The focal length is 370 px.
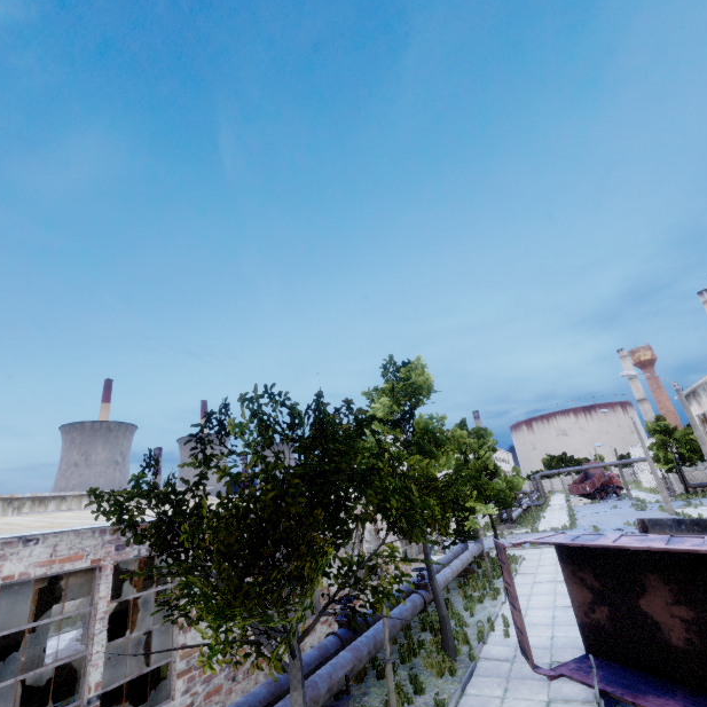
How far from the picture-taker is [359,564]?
22.2 feet

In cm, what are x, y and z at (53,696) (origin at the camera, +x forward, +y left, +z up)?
(1239, 1012, -1164)

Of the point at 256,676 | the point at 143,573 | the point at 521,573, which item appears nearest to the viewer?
the point at 143,573

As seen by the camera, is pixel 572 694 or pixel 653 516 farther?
pixel 653 516

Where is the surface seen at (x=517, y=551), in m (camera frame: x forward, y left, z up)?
(26.28, -11.87, -14.46)

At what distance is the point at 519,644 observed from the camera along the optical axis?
419 inches

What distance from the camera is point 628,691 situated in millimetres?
8049

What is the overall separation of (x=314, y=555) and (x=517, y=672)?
10.1 m

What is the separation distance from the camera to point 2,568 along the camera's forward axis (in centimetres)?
663

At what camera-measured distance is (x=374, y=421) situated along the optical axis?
13242 millimetres

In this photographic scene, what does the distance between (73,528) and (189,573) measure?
9.79 feet

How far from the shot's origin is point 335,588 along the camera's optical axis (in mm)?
14676

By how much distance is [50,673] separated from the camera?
14662 millimetres

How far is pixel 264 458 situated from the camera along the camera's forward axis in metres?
6.59

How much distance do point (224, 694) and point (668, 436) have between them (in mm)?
56769

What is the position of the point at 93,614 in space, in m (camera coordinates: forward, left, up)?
(7.68, 5.43, -5.50)

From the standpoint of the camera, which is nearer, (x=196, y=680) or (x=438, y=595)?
(x=196, y=680)

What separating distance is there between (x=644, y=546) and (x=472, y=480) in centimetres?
545

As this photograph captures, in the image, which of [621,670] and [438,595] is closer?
[621,670]

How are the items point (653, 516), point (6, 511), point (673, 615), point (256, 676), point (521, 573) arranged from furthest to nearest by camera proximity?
1. point (653, 516)
2. point (6, 511)
3. point (521, 573)
4. point (256, 676)
5. point (673, 615)

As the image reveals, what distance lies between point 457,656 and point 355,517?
24.7ft

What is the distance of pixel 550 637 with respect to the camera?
11.6m

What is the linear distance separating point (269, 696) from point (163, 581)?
2905cm
